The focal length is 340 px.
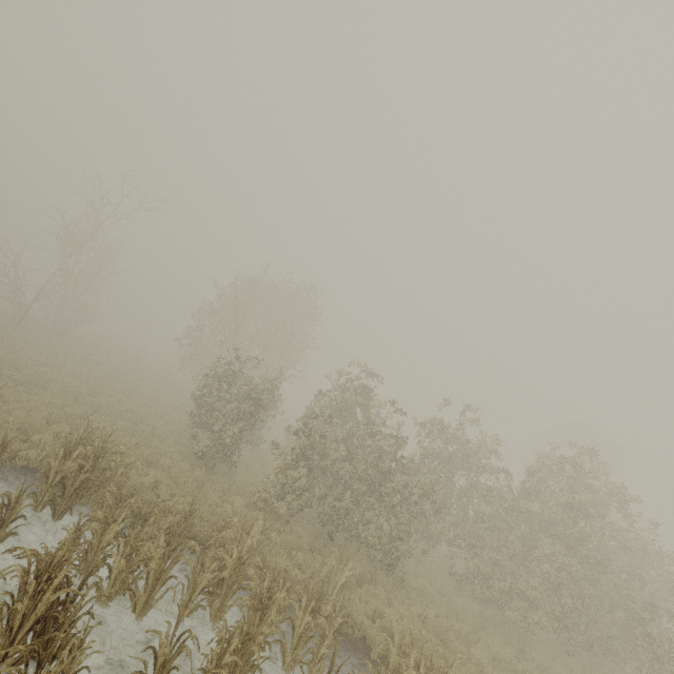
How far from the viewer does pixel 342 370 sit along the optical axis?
15.9 metres

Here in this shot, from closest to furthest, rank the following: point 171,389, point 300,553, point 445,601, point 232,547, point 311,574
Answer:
point 232,547
point 311,574
point 300,553
point 445,601
point 171,389

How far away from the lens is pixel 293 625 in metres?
6.53

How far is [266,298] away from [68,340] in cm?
1694

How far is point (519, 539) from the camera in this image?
13273 mm

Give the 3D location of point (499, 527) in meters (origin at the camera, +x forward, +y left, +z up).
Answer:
(13.04, -6.30, -7.35)

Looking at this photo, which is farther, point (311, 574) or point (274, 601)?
point (311, 574)

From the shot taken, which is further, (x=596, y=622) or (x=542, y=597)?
(x=596, y=622)

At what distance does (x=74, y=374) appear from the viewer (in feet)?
59.4

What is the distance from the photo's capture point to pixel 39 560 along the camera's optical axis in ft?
15.2

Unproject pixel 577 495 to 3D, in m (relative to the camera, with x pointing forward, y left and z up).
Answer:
(11.98, -8.56, -5.64)

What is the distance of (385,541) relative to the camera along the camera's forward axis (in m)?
11.1

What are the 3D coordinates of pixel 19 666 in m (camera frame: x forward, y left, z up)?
(4.56, 4.30, -4.46)

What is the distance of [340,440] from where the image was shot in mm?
14438

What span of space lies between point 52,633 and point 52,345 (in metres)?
25.3

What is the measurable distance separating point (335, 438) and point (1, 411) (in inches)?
444

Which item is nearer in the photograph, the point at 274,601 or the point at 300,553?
the point at 274,601

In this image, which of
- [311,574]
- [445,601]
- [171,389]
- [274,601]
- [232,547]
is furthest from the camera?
[171,389]

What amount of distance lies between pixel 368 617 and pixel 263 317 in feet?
80.1

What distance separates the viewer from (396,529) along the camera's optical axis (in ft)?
37.3

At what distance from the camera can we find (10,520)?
6273 mm

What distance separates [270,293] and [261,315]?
3403 millimetres

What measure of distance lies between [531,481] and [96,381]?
22998 millimetres
